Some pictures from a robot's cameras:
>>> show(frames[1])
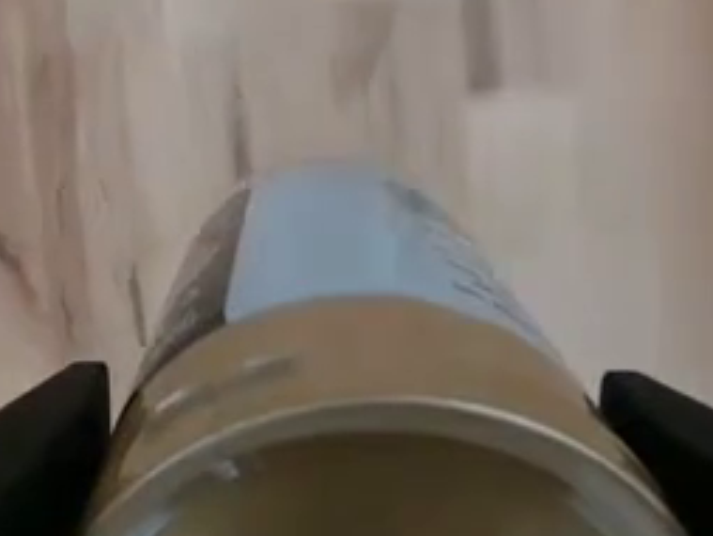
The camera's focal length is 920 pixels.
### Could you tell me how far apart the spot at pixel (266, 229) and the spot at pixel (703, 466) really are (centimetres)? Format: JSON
{"result_cm": 6.4}

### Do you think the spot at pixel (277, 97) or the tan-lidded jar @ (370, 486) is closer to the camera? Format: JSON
{"result": "tan-lidded jar @ (370, 486)"}

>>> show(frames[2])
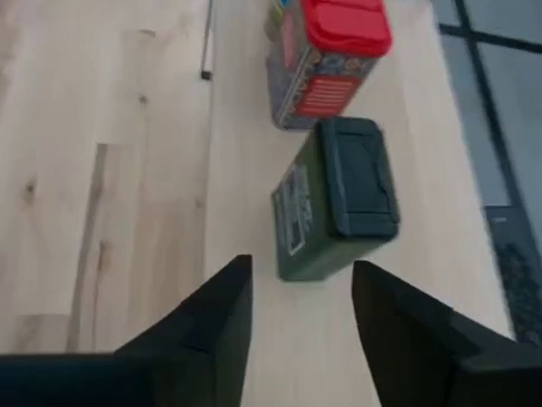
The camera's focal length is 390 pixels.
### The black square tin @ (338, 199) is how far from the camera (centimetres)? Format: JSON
{"result_cm": 15.9}

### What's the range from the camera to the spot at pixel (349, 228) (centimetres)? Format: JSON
{"result_cm": 15.5}

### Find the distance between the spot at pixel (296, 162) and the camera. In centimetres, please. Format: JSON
{"result_cm": 19.7}

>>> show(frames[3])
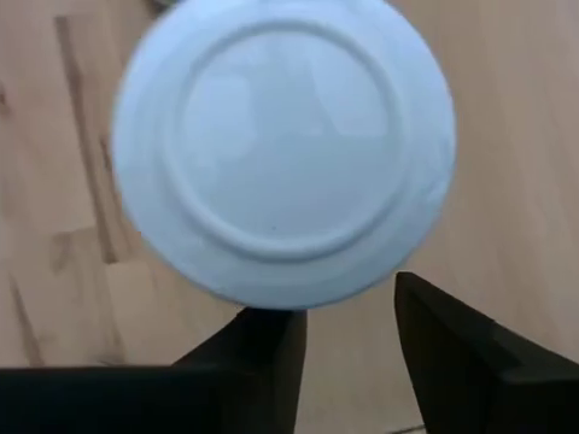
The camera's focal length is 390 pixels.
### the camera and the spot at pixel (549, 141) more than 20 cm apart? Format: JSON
{"result": true}

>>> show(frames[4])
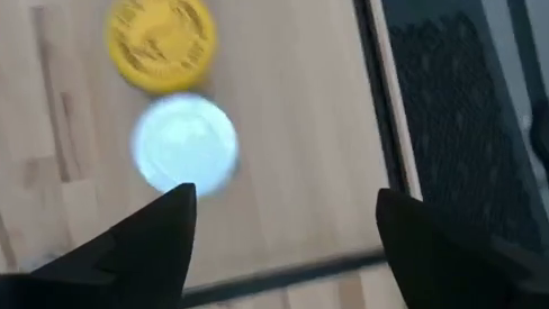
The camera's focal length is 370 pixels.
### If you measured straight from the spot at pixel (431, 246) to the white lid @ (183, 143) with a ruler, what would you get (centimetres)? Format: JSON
{"result_cm": 10.9}

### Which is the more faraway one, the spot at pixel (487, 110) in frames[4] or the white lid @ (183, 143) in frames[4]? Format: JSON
{"result": "spot at pixel (487, 110) in frames[4]"}

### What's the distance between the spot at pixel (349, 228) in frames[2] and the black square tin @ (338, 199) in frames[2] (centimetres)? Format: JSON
{"result_cm": 1.3}

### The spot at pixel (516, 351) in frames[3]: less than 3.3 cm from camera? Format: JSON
{"result": false}

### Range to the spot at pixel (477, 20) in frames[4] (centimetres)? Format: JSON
{"result_cm": 62.8}

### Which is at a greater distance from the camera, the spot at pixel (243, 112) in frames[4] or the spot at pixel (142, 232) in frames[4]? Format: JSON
{"result": "spot at pixel (243, 112) in frames[4]"}

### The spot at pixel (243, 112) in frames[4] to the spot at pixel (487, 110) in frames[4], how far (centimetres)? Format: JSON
{"result_cm": 52.4}

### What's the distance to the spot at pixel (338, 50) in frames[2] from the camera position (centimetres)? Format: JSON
{"result_cm": 20.3}

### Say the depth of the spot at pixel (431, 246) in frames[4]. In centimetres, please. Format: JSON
{"result_cm": 8.2}

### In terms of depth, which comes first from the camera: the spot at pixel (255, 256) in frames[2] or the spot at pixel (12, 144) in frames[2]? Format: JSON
{"result": "spot at pixel (255, 256) in frames[2]"}

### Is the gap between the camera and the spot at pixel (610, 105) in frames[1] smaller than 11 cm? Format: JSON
{"result": false}

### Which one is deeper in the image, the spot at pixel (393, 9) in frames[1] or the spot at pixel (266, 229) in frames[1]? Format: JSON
{"result": "spot at pixel (393, 9) in frames[1]"}

